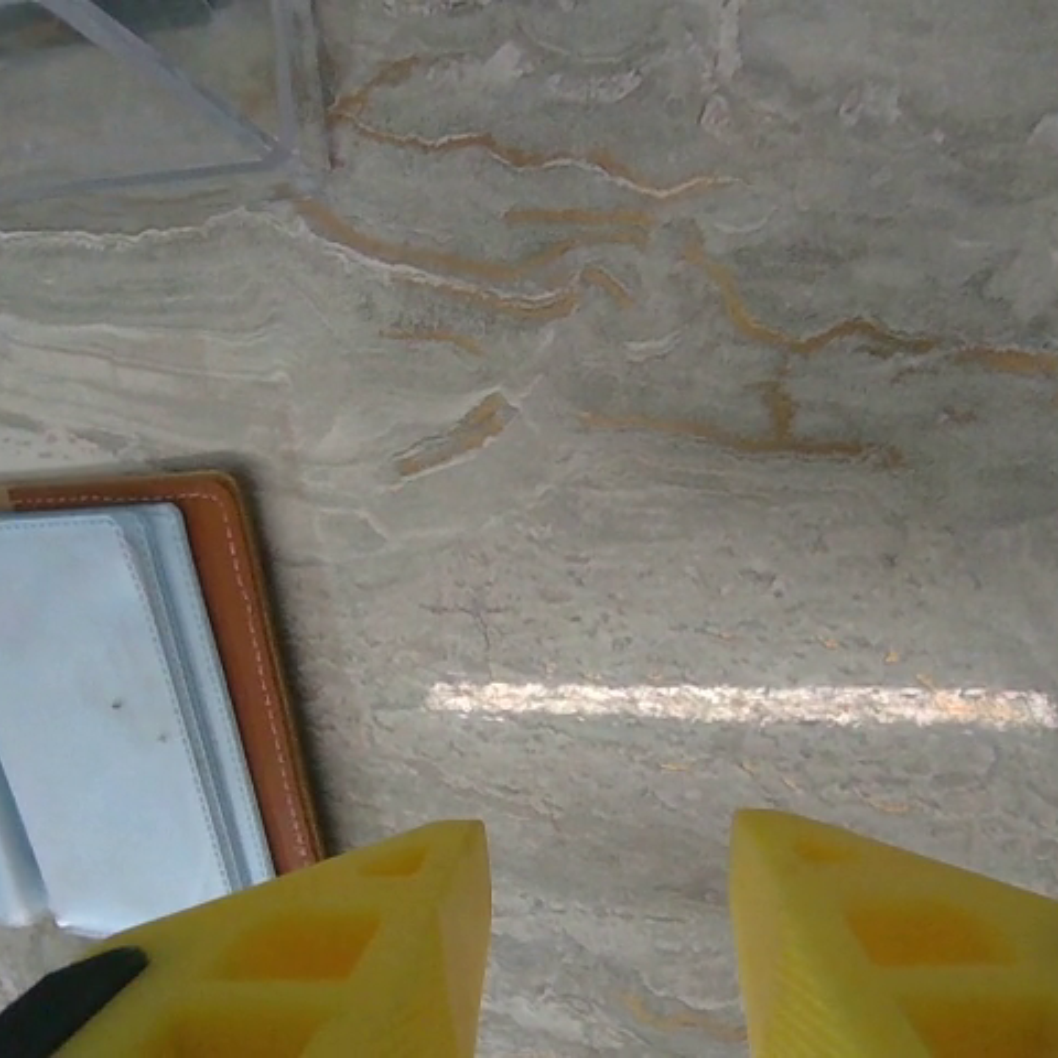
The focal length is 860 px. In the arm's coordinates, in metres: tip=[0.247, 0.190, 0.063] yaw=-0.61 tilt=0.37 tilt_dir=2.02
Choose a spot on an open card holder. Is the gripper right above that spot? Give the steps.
Open card holder: at (102, 706)
Going straight down, the gripper lands at: (707, 669)
Error right in the image ≈ -0.119 m
Error up in the image ≈ -0.018 m
Image right, in the arm's axes = (cos(yaw), sin(yaw)) = (cos(-0.61), sin(-0.61)) = (0.820, -0.573)
Image up, in the arm's axes = (-sin(yaw), cos(yaw)) = (0.573, 0.820)
Move = error right · image right + error up · image up = -0.119 · (0.820, -0.573) + (-0.018) · (0.573, 0.820) = (-0.108, 0.053) m
New position = tip + move = (0.247, 0.190) + (-0.108, 0.053) = (0.139, 0.243) m
Distance to move = √((-0.108)² + 0.053²) = 0.120 m
Lined up (within 0.02 m)? 0.120 ≥ 0.02, so no
